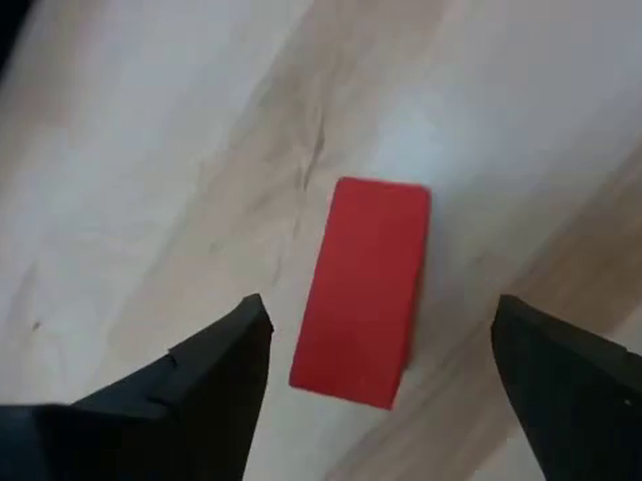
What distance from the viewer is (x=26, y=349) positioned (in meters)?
0.178

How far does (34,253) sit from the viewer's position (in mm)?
172

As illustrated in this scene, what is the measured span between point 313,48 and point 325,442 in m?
0.126

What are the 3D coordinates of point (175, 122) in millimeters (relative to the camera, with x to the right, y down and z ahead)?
(-49, -40, 148)

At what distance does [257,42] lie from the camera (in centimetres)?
13.7

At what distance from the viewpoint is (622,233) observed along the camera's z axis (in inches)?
4.40

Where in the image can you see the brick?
[363,290]

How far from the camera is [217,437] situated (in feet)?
0.235

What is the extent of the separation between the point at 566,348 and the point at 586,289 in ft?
0.171

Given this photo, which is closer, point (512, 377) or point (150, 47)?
point (512, 377)

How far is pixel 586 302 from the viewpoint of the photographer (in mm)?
116

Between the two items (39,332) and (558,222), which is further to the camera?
(39,332)

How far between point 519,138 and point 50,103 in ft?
0.535

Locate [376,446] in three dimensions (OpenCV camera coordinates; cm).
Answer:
(1.8, 6.7, 13.8)

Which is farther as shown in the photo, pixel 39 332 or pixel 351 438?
pixel 39 332

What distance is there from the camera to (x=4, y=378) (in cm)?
18.3

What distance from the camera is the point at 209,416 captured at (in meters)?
0.068

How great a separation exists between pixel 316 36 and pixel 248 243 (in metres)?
0.068
